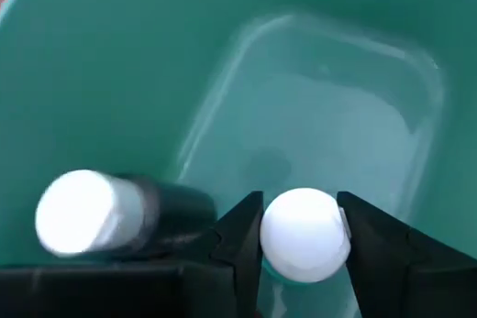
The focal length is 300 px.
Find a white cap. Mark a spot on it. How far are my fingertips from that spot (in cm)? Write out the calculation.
Where the fingertips would meet: at (302, 207), depth ≈ 11.0 cm
White cap: at (304, 236), depth ≈ 8.2 cm
Ahead = object depth − fingertip depth = 8.2 − 11.0 = -2.8 cm
Right of the fingertips ≈ -0.2 cm
Down from the fingertips ≈ 0.4 cm
Total distance = √(ahead² + right² + down²) = √((-2.8)² + (-0.2)² + 0.4²) = 2.8 cm
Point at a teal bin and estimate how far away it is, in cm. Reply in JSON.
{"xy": [367, 92], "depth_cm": 19.5}
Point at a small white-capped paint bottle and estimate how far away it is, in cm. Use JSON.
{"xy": [124, 215], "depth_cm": 9.8}
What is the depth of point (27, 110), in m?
0.108
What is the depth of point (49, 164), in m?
0.121
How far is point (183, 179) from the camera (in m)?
0.197
